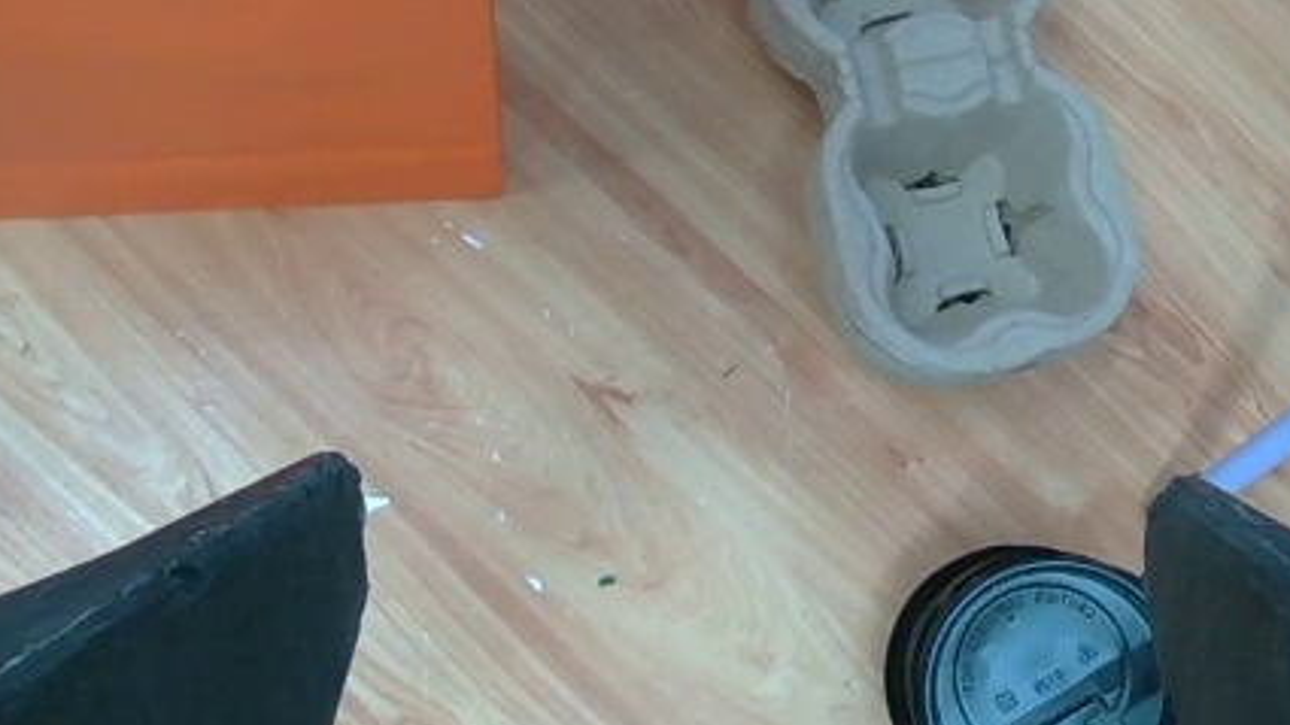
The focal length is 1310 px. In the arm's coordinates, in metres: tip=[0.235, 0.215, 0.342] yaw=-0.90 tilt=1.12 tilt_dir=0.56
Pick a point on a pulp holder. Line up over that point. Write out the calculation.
Pulp holder: pixel (963, 192)
Where the gripper would land: (593, 589)
Offset right in the image ~ 0.129 m
Offset up in the image ~ 0.144 m
Image right, in the arm's axes = (cos(yaw), sin(yaw)) = (cos(-0.90), sin(-0.90)) = (0.622, -0.783)
Image up, in the arm's axes = (-sin(yaw), cos(yaw)) = (0.783, 0.622)
Move = offset right * image right + offset up * image up = 0.129 * (0.622, -0.783) + 0.144 * (0.783, 0.622) = (0.193, -0.011) m
New position = tip + move = (0.235, 0.215) + (0.193, -0.011) = (0.428, 0.204) m
Distance to move = sqrt(0.193**2 + (-0.011)**2) = 0.193 m
Lined up already (within 0.02 m)? 0.193 >= 0.02, so no
